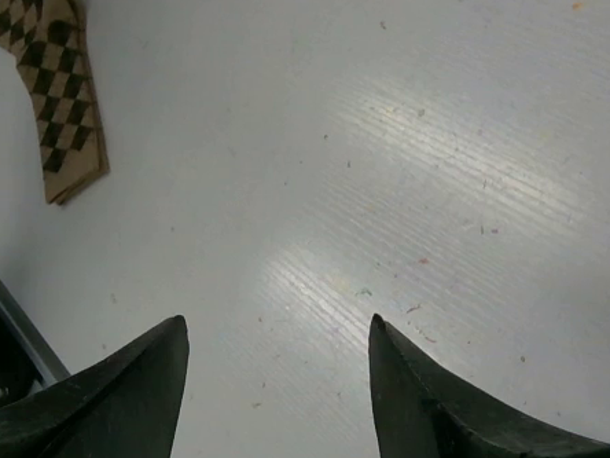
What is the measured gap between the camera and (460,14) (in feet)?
1.03

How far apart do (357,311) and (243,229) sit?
0.343 ft

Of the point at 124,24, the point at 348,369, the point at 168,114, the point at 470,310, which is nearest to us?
the point at 470,310

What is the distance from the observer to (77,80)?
0.49 metres

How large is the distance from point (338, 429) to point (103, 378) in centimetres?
24.7

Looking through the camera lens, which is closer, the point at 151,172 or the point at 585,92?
the point at 585,92

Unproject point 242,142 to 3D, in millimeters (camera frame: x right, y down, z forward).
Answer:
(-45, -61, 389)

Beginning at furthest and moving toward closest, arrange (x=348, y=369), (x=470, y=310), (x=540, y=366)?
(x=348, y=369)
(x=470, y=310)
(x=540, y=366)

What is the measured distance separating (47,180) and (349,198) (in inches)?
12.02

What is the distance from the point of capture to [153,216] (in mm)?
427

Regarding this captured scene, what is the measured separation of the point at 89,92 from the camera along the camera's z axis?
1.586ft

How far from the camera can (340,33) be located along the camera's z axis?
358mm

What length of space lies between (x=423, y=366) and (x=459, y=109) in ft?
0.76

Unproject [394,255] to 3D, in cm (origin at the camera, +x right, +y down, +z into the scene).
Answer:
(5.2, 1.6, 31.5)

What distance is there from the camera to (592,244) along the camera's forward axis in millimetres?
262

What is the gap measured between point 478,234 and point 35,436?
0.26m

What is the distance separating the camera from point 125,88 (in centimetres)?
46.6

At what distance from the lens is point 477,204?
29.5cm

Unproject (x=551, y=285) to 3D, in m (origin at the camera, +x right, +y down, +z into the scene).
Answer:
(0.122, 0.028, 0.268)

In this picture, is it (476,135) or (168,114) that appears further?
(168,114)

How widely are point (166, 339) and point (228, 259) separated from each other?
258mm

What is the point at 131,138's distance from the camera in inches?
17.89

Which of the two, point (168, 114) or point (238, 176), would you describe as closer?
point (238, 176)
